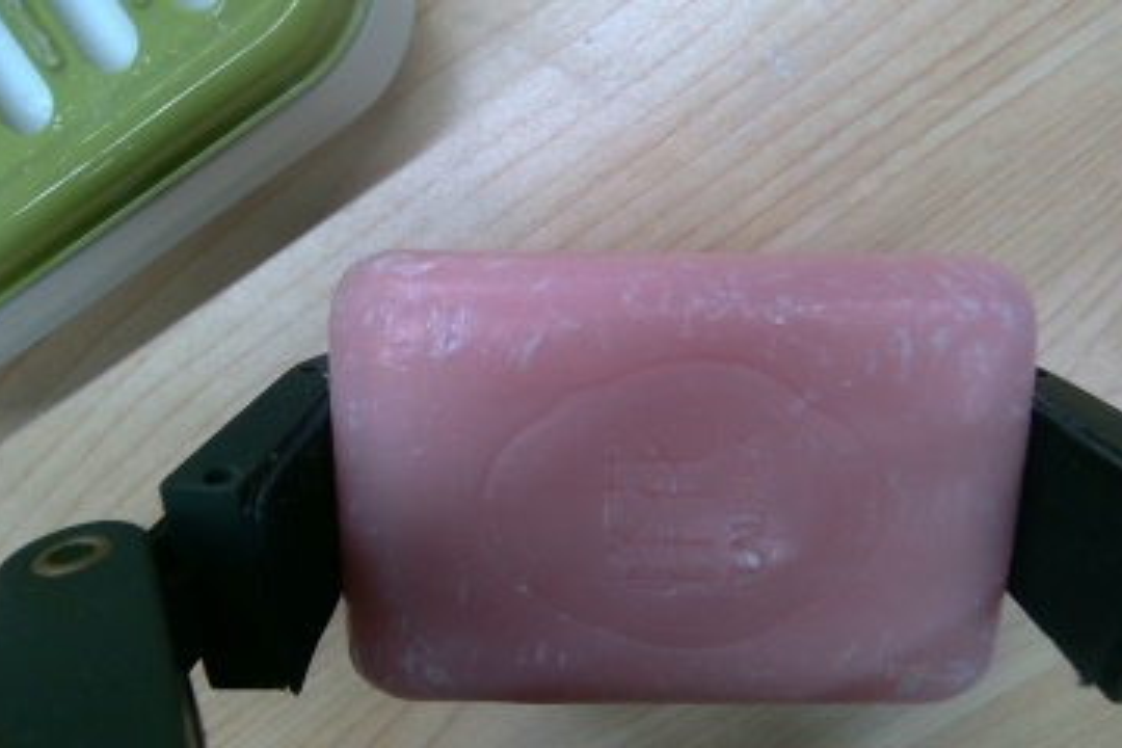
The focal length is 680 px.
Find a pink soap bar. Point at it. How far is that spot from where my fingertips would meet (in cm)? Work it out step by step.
Where the fingertips would meet: at (649, 386), depth ≈ 11.2 cm
Pink soap bar: at (684, 447), depth ≈ 6.6 cm
Forward = object depth - fingertip depth = 6.6 - 11.2 = -4.6 cm
Right of the fingertips ≈ -0.1 cm
Down from the fingertips ≈ 0.5 cm
Straight-line distance = sqrt(forward^2 + right^2 + down^2) = sqrt((-4.6)^2 + (-0.1)^2 + 0.5^2) = 4.6 cm
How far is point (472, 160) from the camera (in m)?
0.118
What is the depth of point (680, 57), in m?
0.115
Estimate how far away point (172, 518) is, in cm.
6.4
